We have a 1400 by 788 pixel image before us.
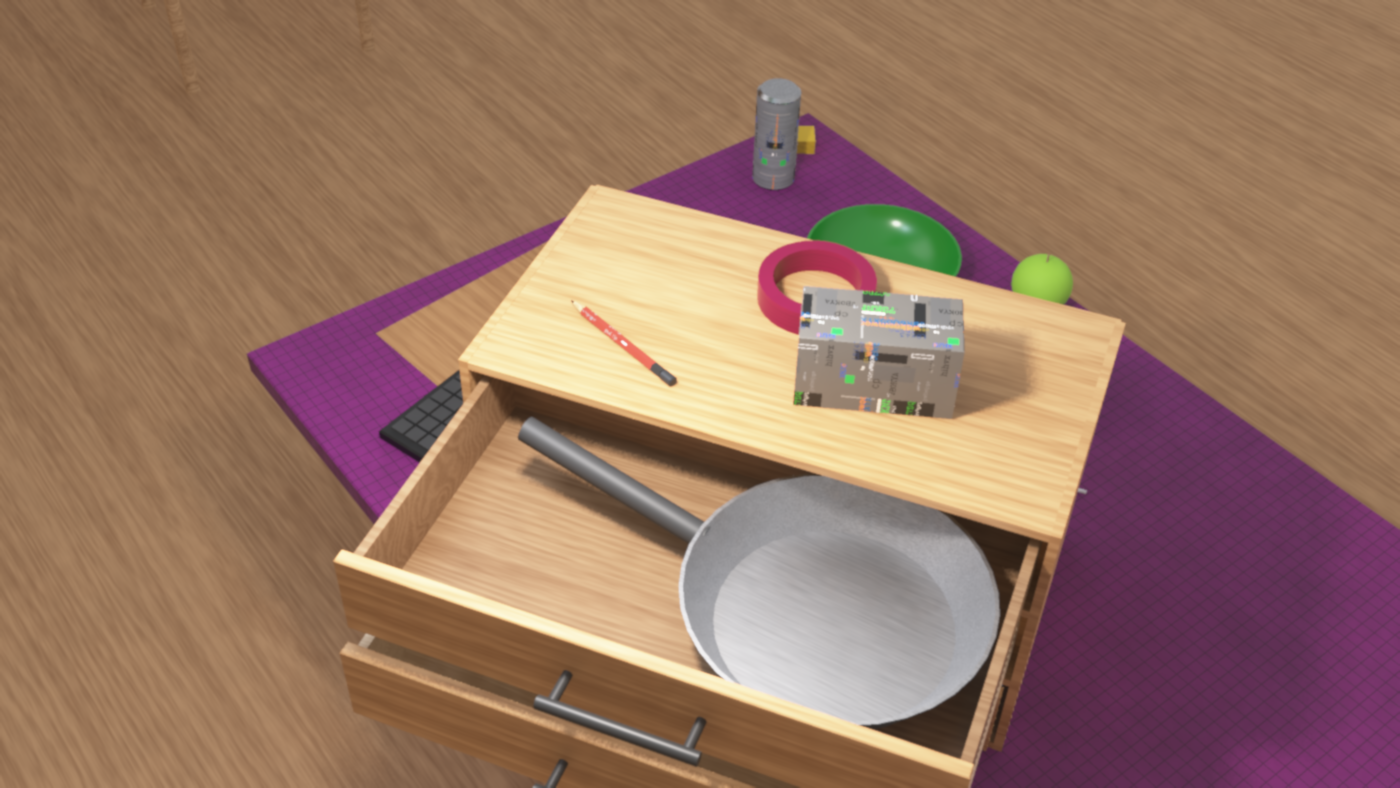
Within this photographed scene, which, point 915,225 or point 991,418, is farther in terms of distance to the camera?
point 915,225

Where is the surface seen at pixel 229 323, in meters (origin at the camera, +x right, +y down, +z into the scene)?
(-0.819, -0.123, 2.652)

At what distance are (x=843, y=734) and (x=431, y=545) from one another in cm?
39.1

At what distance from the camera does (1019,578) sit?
1.131 metres

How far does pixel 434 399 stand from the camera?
5.249ft

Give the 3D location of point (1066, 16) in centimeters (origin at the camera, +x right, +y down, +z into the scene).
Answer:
(83.3, -85.8, 346.5)

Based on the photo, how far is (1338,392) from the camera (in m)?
2.584

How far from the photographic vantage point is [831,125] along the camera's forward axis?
123.21 inches

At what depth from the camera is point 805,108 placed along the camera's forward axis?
10.409 ft

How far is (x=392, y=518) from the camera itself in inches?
45.81

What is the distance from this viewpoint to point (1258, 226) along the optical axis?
114.69 inches

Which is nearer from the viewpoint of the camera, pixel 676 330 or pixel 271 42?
pixel 676 330

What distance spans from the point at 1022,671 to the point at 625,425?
387mm

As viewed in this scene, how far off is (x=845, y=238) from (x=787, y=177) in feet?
0.437

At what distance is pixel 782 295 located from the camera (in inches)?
50.54

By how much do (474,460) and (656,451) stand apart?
154 mm
